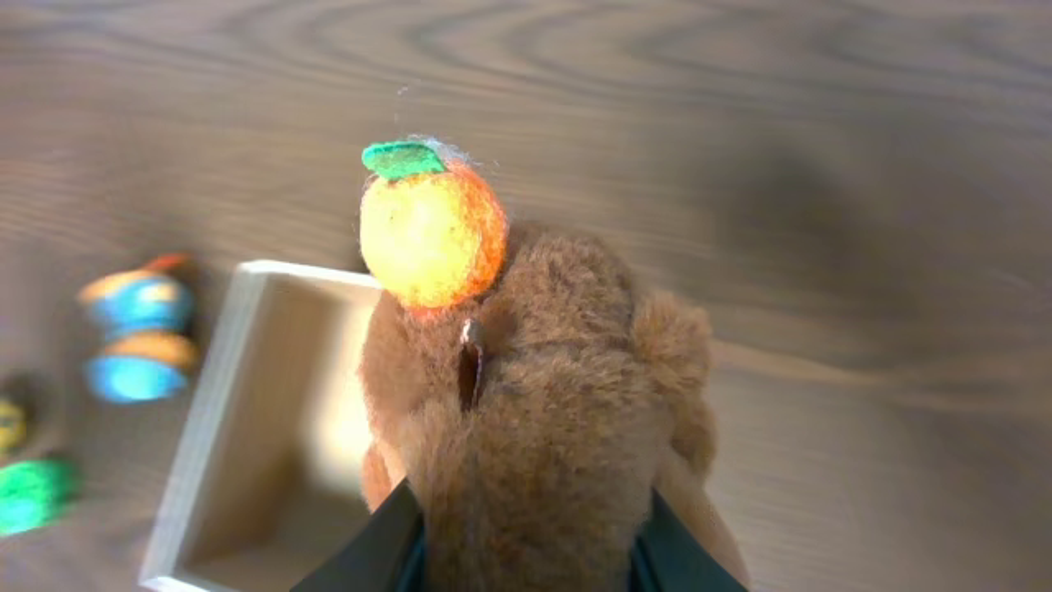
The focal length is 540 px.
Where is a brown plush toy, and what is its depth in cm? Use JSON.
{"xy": [535, 377], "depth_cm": 7.6}
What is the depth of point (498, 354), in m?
0.079
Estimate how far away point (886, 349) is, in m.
0.336
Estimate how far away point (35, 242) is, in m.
0.498
